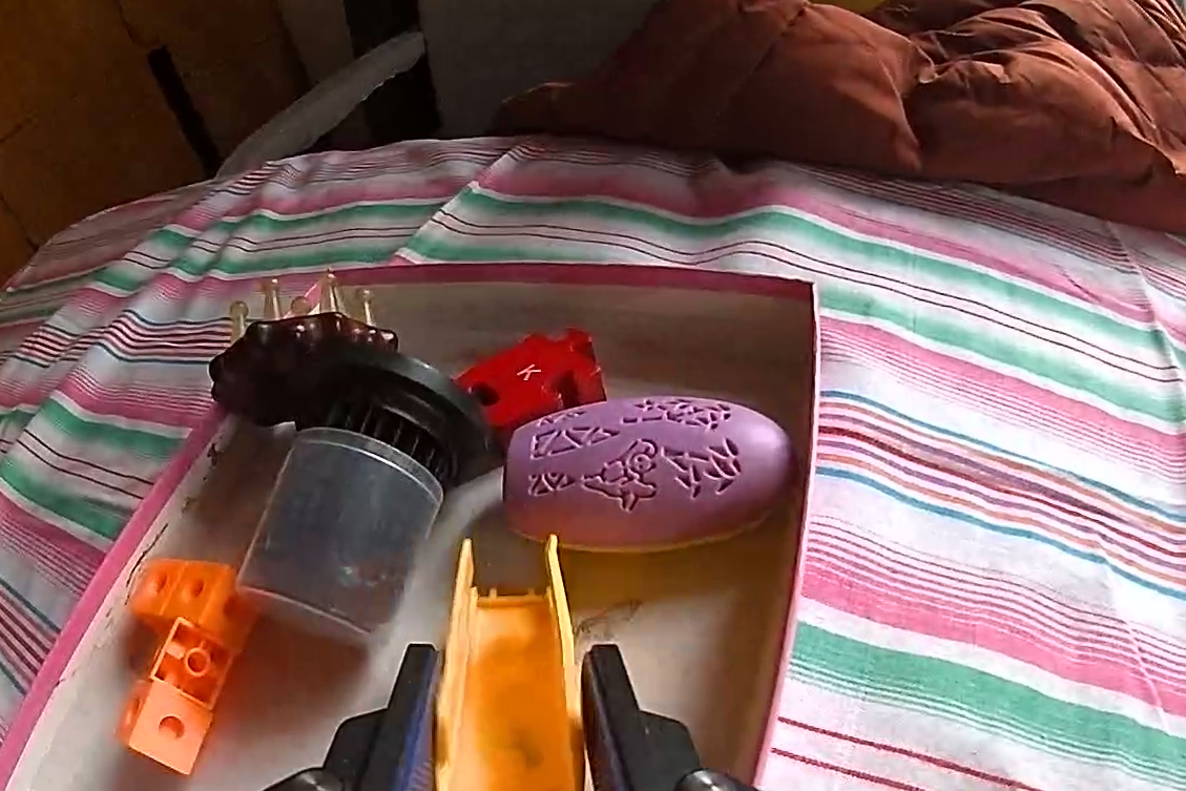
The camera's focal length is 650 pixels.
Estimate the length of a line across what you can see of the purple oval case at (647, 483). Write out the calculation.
True size ≈ 4.0 cm
Edges: (647, 396), (647, 552)
Size in the image = 552 - 396 = 156 px
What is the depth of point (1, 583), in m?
0.247
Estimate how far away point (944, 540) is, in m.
0.148
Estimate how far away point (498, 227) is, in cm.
29.5
